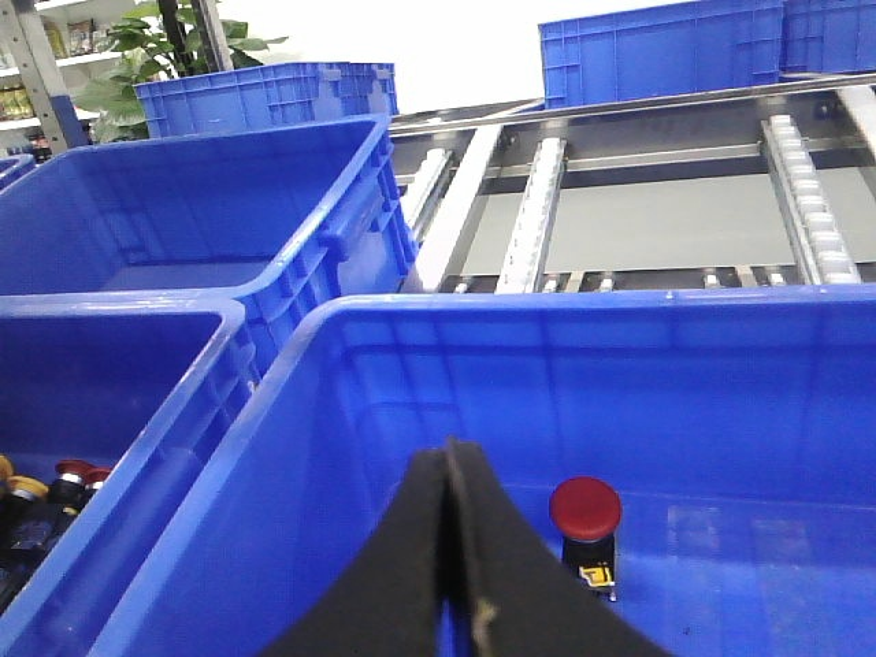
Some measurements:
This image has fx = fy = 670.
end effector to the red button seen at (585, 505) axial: 199 mm
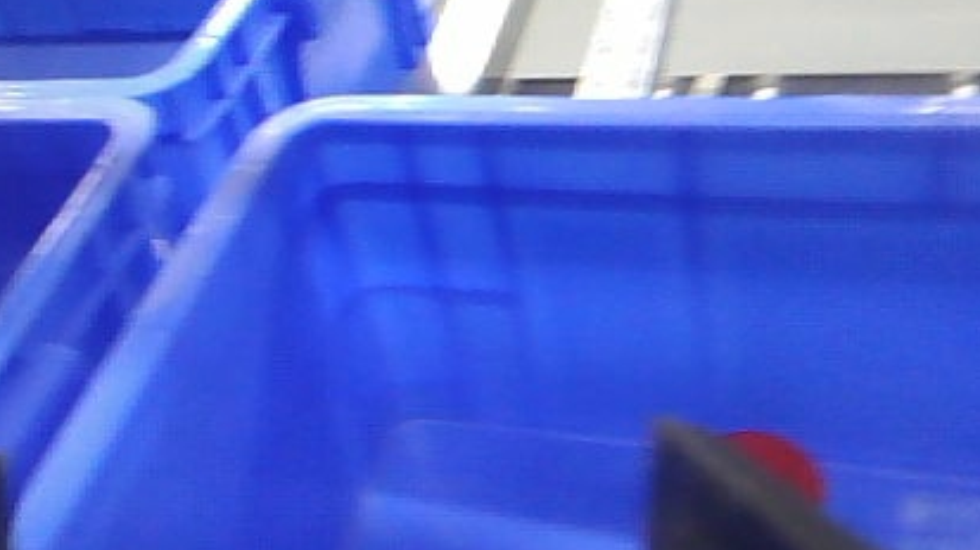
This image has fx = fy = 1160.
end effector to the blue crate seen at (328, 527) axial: 264 mm
